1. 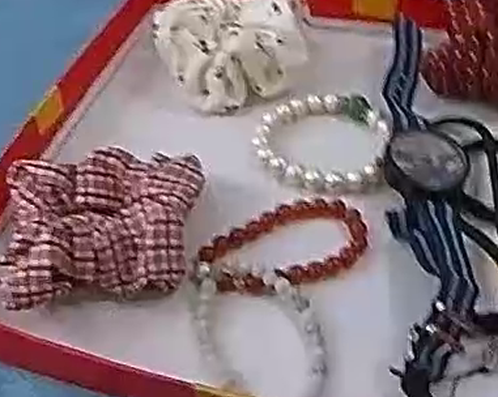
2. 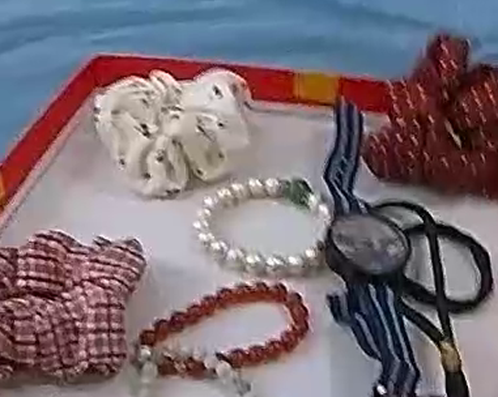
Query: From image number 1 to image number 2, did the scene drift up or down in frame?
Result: down
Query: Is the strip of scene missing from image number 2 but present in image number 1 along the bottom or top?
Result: bottom
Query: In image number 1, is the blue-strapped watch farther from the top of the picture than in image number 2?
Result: no
